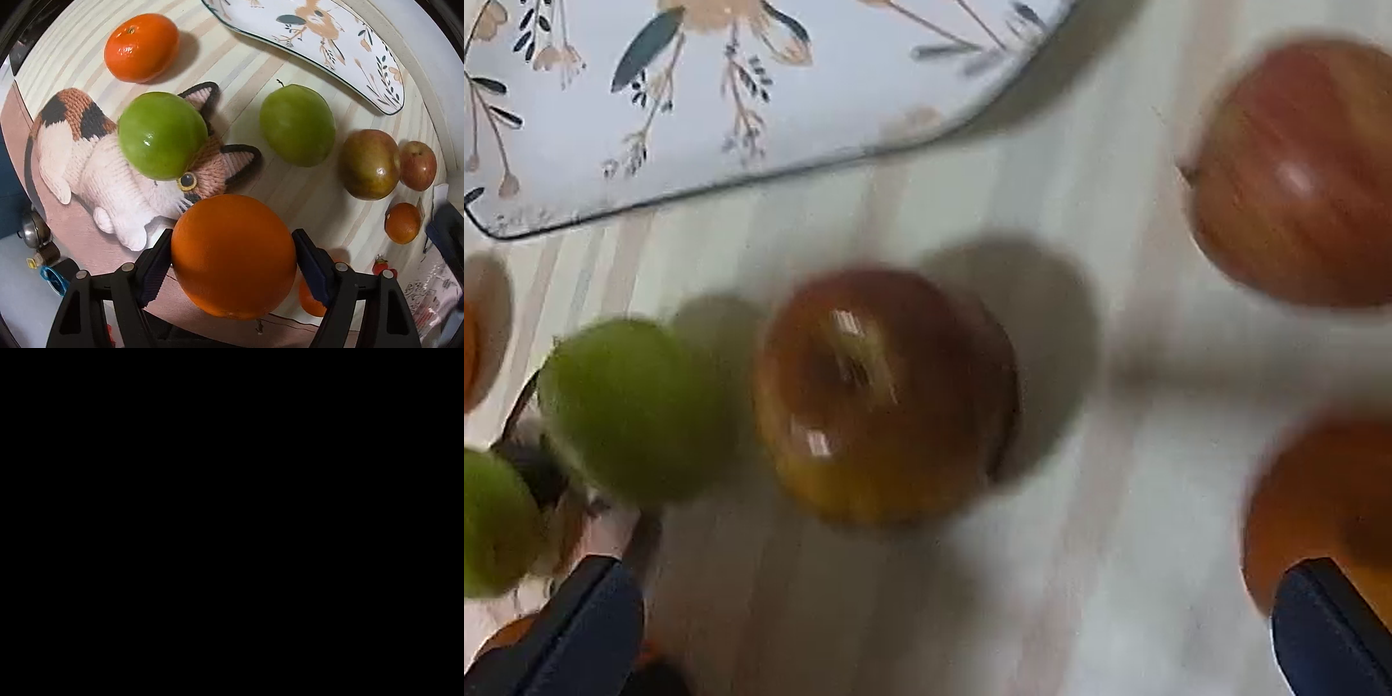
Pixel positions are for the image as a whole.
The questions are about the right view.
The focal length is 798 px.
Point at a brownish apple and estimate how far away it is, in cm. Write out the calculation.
Position in the image: (883, 413)
Edges: (885, 265), (885, 528)
Size in the image = 528 − 265 = 263 px
Real size ≈ 5.8 cm
Depth = focal length × real size / size in the image = 798 × 5.8 / 263 = 17.6 cm
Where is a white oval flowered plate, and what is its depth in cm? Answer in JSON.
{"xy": [832, 85], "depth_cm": 23.5}
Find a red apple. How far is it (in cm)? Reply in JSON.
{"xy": [1331, 173], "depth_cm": 13.7}
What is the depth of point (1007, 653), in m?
0.199
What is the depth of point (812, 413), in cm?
17.0
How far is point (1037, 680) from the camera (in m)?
0.195
